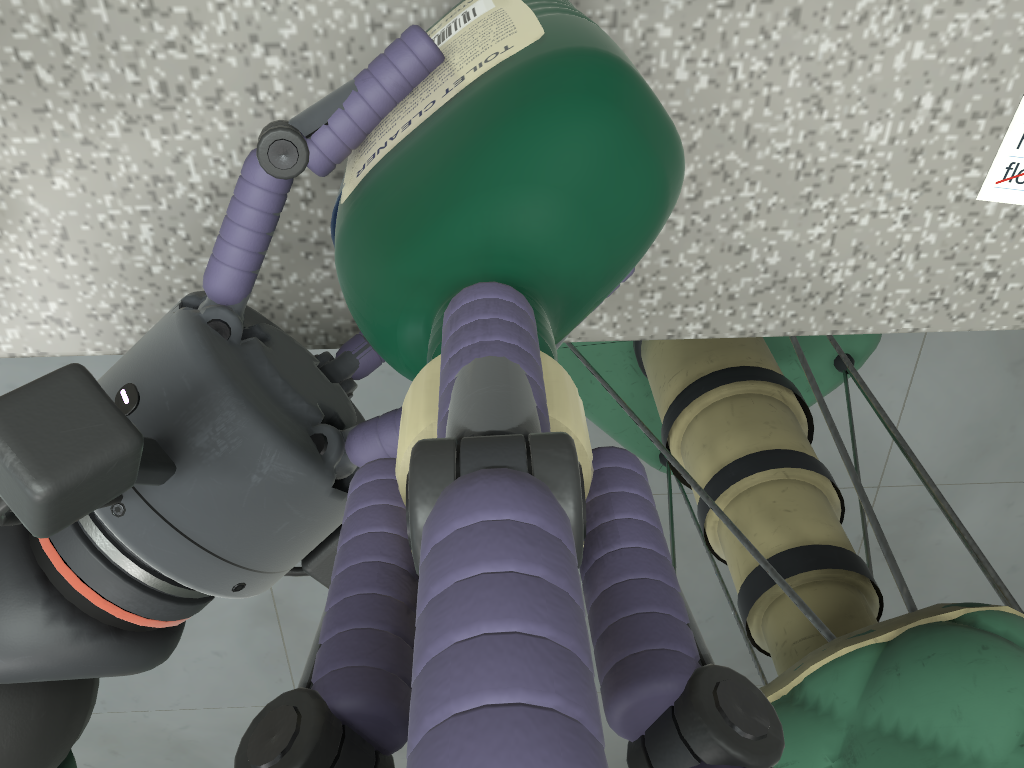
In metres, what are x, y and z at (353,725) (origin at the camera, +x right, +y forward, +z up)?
(-0.020, 0.107, -0.042)

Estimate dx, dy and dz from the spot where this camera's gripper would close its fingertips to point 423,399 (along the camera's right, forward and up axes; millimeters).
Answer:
(-11, -2, 12)

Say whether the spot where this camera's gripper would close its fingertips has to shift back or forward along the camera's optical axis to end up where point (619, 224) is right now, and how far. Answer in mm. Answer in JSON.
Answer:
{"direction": "forward", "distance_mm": 48}

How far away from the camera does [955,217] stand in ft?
1.158

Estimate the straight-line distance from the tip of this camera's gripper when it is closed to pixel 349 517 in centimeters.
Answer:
2.4

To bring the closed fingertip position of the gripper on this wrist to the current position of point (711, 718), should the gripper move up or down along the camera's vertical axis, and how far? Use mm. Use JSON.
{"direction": "down", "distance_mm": 25}

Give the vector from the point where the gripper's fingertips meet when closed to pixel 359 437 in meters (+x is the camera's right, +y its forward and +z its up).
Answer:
(-0.040, 0.108, 0.000)

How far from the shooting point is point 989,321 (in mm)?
382

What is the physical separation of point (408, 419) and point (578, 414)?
0.026 m

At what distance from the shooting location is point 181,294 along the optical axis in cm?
35.7

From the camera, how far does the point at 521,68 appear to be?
7.27 inches

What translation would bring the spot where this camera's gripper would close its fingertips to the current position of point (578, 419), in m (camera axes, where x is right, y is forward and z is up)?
(0.012, -0.001, 0.009)

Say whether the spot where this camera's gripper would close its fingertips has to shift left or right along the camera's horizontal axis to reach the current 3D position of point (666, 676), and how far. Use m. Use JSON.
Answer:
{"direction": "right", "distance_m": 0.021}

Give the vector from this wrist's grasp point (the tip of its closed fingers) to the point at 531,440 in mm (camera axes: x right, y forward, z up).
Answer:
(4, -49, 9)

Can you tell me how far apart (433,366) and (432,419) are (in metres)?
0.014

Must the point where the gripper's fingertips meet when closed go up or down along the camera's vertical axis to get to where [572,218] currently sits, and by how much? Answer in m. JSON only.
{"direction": "up", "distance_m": 0.048}

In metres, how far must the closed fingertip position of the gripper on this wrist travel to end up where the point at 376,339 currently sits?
0.063

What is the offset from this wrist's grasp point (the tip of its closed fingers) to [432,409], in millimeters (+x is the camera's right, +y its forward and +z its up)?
(-9, -5, 11)

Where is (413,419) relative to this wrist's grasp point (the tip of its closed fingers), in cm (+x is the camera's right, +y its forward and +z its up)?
(-1.3, -0.3, 0.9)
